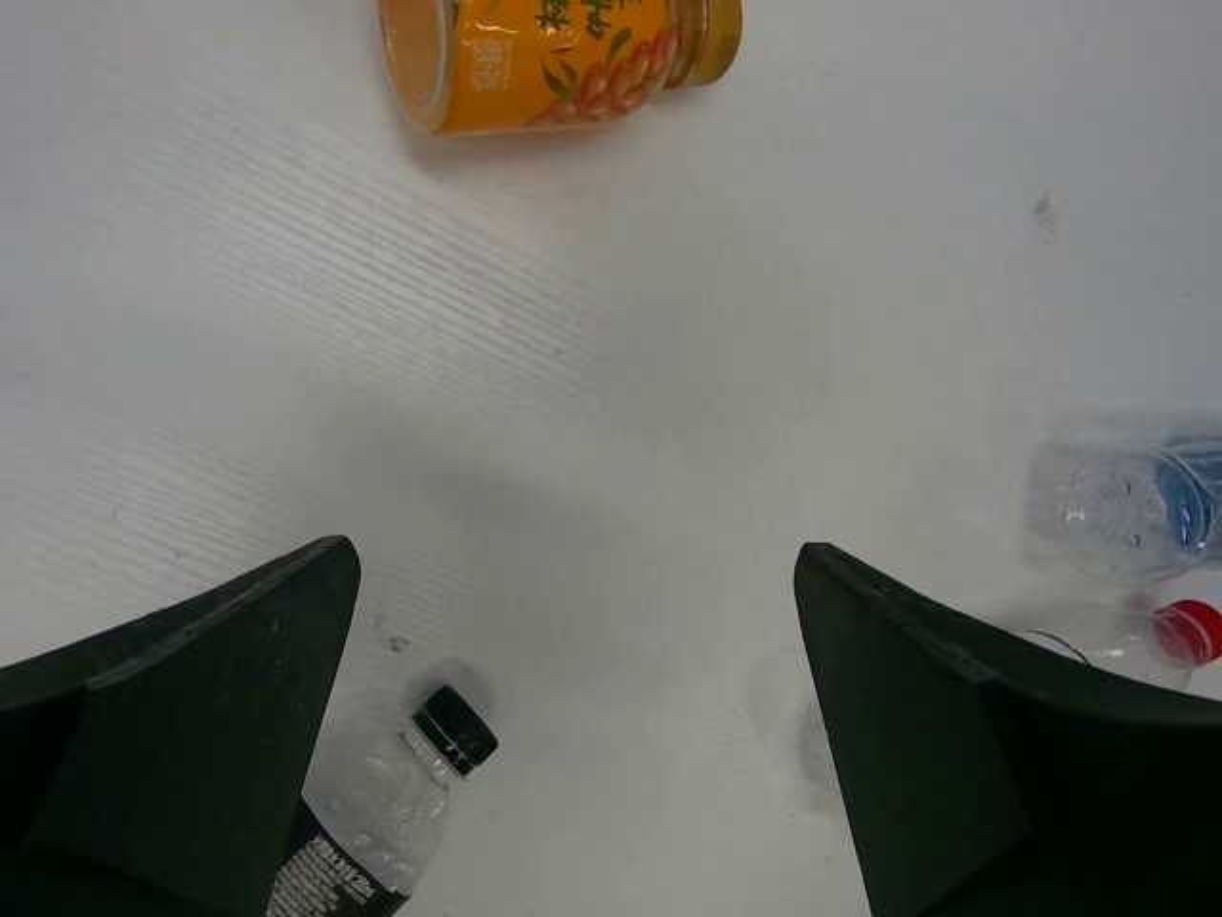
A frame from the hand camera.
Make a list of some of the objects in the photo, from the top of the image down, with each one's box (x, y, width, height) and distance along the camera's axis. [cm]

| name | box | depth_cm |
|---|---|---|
| orange jar | [380, 0, 363, 134] | 20.6 |
| clear blue plastic bottle | [1056, 439, 166, 146] | 39.7 |
| bottle with red cap | [1012, 600, 210, 90] | 39.0 |
| bottle with black cap | [267, 686, 231, 231] | 25.4 |

